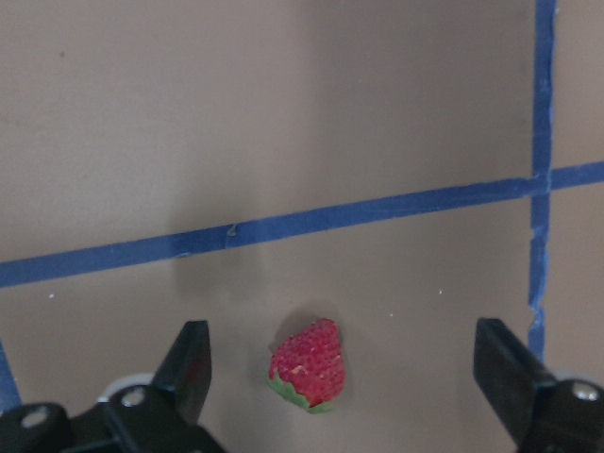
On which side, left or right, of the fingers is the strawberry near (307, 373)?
left
